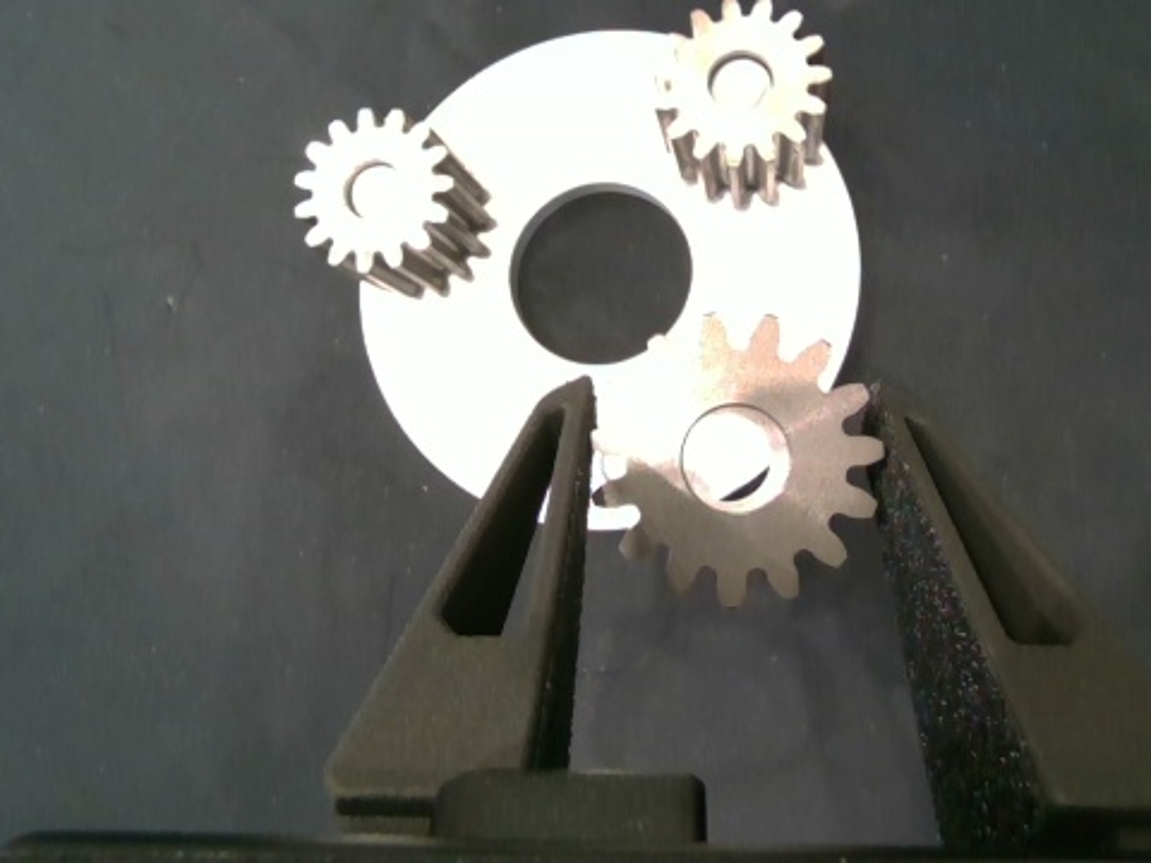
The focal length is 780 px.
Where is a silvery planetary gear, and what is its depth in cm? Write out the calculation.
Position in the image: (725, 535)
Opposite edges: (738, 351), (738, 605)
Size in the image = 605 - 351 = 254 px
Actual size ≈ 3.6 cm
Distance from the camera = focal length * actual size / size in the image = 780 * 3.6 / 254 = 11.1 cm
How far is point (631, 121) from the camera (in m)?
0.22
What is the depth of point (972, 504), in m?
0.10
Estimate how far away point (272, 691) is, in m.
0.22
